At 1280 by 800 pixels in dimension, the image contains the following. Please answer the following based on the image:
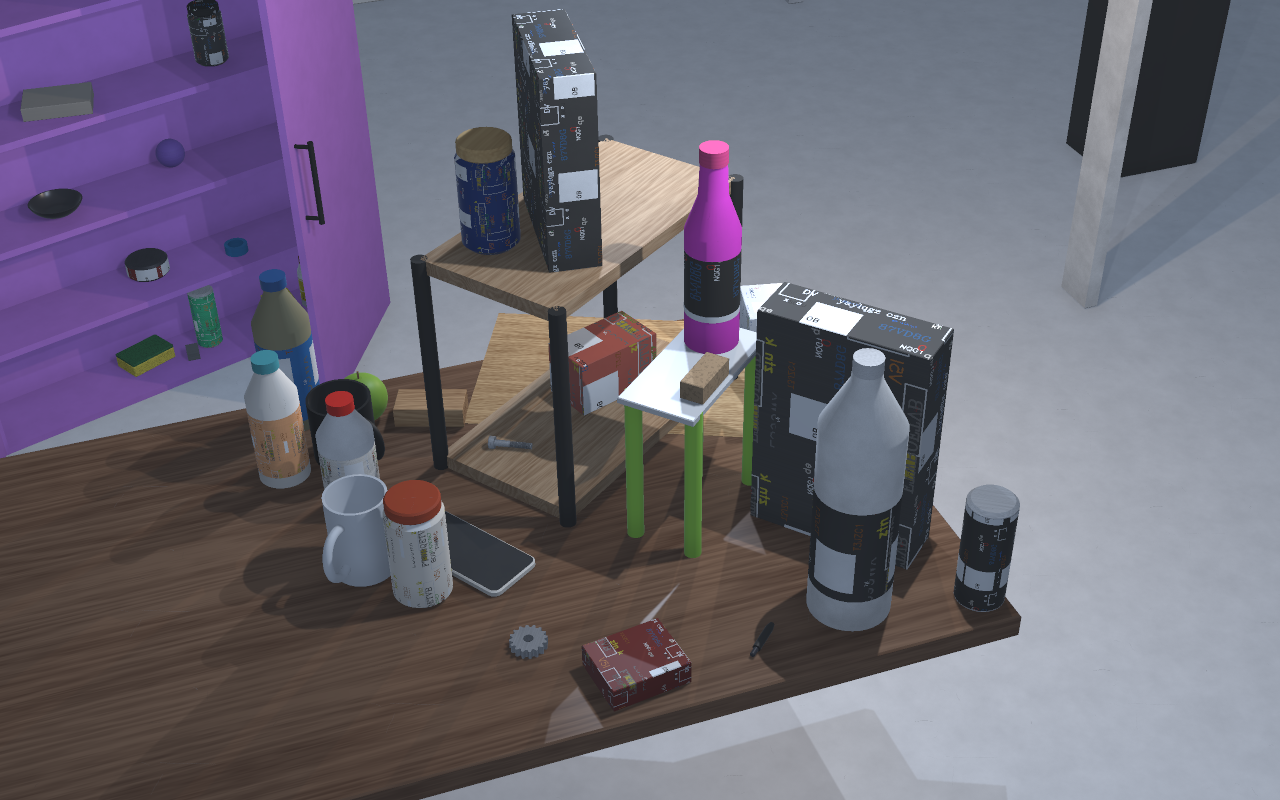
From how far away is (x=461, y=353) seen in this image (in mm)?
3388

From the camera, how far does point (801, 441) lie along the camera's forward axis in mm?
1690

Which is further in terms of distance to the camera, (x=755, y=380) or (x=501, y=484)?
(x=501, y=484)

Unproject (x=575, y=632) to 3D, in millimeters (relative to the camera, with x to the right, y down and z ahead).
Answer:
(-66, 240, 1640)

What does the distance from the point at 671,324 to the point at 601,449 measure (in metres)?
0.304

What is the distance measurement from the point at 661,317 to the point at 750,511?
5.697 feet

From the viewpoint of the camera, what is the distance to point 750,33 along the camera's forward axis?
4744mm

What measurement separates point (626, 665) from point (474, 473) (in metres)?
0.374

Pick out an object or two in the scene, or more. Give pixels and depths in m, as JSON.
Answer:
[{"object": "phone", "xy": [484, 558], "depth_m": 1.722}, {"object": "bottle", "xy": [276, 424], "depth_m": 1.785}]

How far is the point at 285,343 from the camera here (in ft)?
6.070

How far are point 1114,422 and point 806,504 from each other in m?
1.615

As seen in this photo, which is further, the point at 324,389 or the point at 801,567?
the point at 324,389

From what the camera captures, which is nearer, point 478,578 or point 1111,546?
point 478,578

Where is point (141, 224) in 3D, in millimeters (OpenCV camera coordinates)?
(-1021, -359, 3259)

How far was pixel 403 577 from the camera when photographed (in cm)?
164.3

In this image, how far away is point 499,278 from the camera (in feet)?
5.477

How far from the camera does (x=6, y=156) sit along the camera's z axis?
9.881ft

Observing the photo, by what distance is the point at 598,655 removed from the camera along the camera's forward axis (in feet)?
5.161
